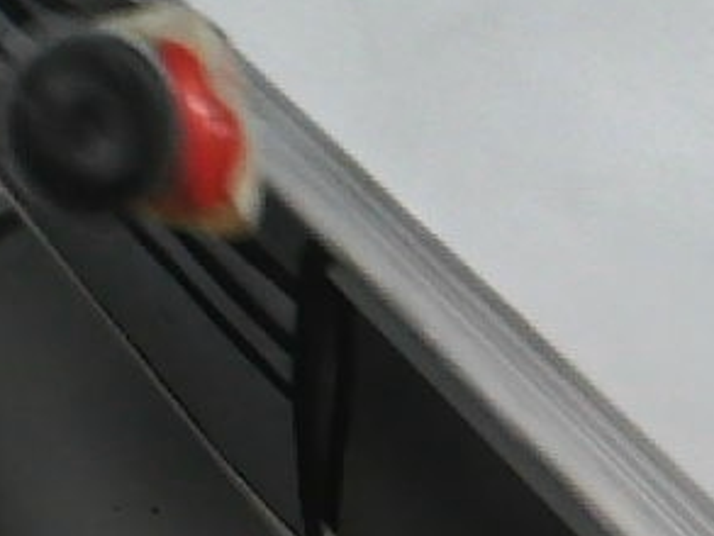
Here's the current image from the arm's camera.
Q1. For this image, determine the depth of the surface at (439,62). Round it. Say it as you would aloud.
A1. Eleven inches.

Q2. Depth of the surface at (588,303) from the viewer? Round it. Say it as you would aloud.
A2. Ten inches.

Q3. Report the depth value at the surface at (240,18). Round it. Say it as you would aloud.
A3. Twelve inches.

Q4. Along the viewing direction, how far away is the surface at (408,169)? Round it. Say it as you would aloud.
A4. Eleven inches.

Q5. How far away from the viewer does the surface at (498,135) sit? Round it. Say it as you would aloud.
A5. Ten inches.

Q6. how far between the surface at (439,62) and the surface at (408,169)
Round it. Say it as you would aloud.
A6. One inch.

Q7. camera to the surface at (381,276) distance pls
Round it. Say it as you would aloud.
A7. Eleven inches.

